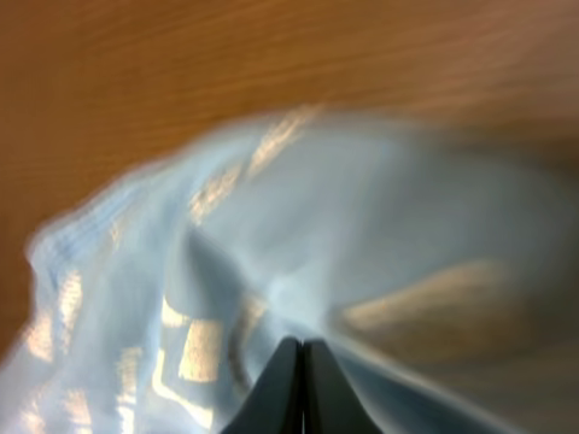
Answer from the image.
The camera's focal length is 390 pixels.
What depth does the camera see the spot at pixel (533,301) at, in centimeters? Somewhere near 10.2 centimeters.
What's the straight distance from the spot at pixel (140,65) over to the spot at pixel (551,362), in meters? ~0.187 meters
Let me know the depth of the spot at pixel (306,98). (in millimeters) Its depth is about 132 millimeters.
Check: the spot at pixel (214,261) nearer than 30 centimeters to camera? Yep.
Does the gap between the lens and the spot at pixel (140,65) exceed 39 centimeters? Nope.
